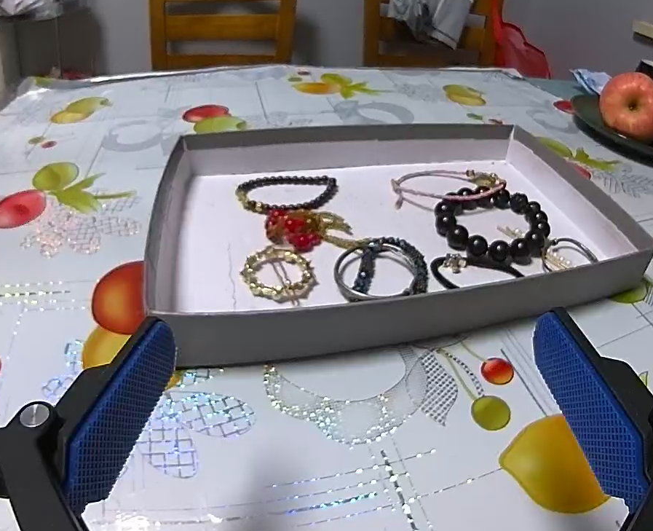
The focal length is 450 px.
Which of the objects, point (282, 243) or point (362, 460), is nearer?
point (362, 460)

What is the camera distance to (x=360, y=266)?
0.262 metres

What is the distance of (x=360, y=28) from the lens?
1.250 m

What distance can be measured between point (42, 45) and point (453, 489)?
1.512 meters

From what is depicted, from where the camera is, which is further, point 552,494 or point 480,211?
point 480,211

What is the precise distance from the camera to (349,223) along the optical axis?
0.991 feet

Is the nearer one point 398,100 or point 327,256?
point 327,256

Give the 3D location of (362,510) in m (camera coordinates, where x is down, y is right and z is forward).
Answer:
(0.095, 0.012, 0.155)

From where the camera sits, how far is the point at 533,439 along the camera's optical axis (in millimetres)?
176

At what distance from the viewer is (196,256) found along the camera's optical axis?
0.867ft

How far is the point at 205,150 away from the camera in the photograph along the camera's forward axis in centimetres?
33.2

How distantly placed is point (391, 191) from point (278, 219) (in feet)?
0.348

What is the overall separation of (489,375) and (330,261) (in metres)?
0.115

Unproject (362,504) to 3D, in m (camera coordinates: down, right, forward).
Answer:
(0.094, 0.012, 0.157)

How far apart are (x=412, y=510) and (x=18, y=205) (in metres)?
0.341

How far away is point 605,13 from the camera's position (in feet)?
3.090

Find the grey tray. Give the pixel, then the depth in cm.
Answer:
(357, 331), 20.4 cm

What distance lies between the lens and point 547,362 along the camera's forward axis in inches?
4.13
